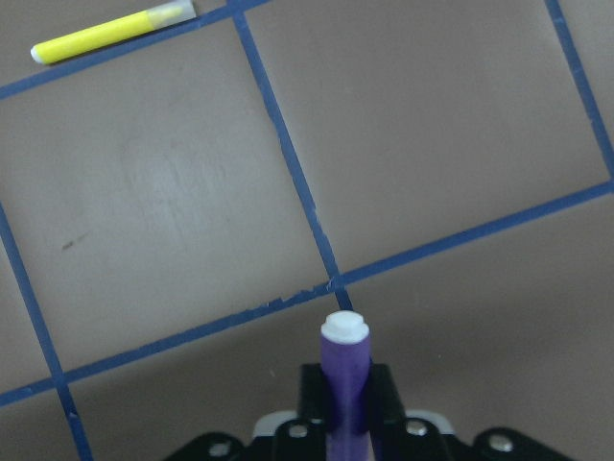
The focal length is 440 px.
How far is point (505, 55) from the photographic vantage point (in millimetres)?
357

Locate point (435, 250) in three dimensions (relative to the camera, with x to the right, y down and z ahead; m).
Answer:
(0.101, 0.014, 0.358)

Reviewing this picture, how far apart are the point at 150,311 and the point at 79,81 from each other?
196 mm

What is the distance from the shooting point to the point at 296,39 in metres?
0.36

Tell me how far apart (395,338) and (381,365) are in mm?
220

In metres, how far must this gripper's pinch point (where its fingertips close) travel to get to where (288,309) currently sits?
0.20

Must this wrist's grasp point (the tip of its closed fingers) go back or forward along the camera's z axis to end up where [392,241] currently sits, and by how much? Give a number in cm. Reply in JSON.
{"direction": "forward", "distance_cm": 19.8}

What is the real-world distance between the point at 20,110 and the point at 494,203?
1.284 ft

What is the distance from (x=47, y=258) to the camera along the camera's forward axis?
0.36m

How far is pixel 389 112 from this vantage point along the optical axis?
1.175ft

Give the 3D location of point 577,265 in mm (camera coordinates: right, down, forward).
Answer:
(214, 27, 356)

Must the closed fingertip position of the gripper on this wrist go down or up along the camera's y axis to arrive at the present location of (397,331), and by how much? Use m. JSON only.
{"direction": "down", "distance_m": 0.023}

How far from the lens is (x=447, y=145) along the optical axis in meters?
0.36

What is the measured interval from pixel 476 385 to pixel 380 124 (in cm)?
22.3

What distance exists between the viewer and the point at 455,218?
1.173 ft

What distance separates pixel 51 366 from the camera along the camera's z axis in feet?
1.19

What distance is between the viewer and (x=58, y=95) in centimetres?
36.1

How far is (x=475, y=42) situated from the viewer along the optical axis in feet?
1.17

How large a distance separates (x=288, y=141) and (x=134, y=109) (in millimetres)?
127

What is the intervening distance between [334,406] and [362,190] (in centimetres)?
24.9

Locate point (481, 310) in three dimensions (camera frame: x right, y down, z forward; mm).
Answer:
(138, 63, 357)

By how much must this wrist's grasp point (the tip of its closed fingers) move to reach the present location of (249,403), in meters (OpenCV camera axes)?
(-0.061, 0.081, 0.199)
